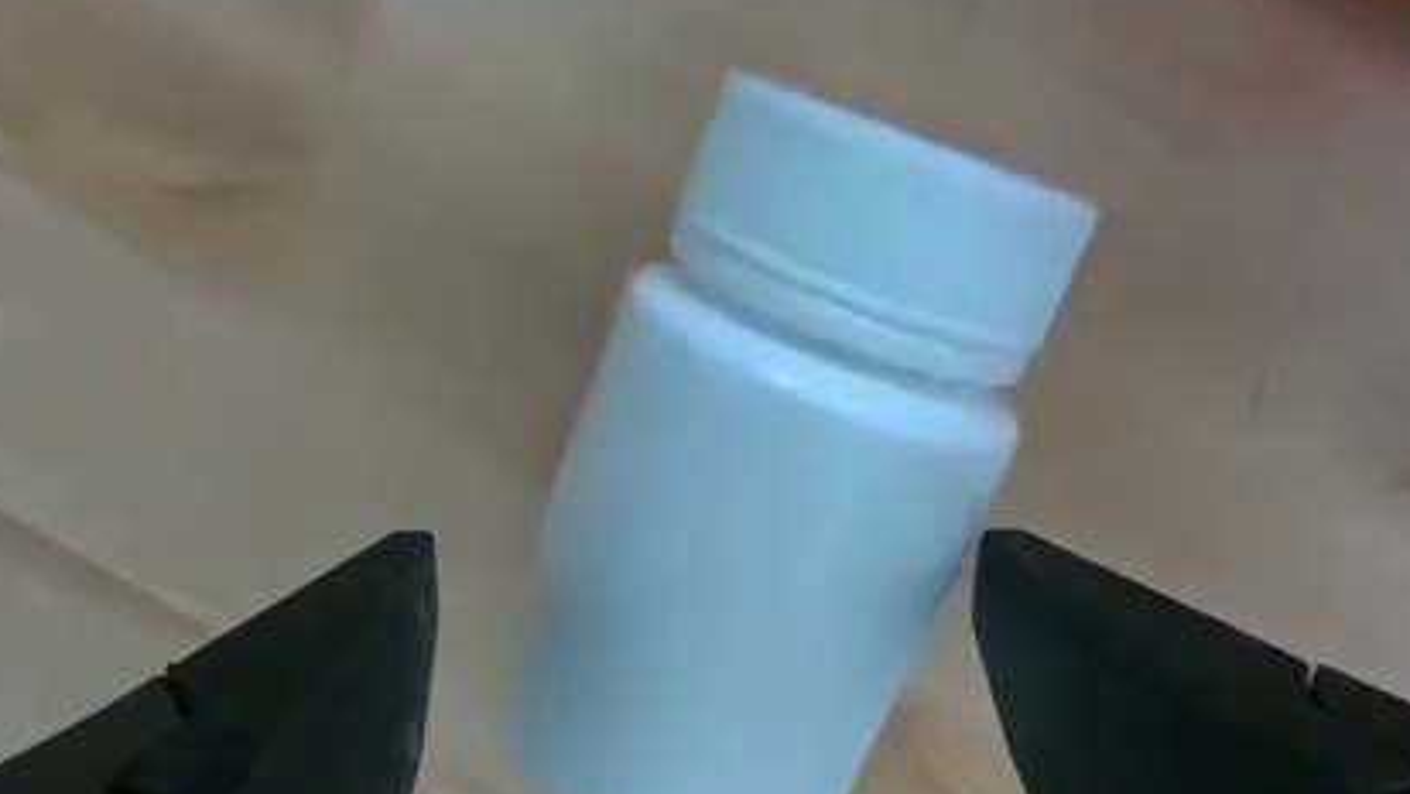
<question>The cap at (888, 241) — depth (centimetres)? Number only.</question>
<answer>8.9</answer>
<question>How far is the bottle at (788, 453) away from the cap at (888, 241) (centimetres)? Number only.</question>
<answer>1.9</answer>
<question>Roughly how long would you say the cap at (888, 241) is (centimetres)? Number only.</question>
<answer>3.3</answer>
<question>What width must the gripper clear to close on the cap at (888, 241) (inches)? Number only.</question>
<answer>0.7</answer>
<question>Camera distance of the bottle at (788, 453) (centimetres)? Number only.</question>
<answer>9.3</answer>
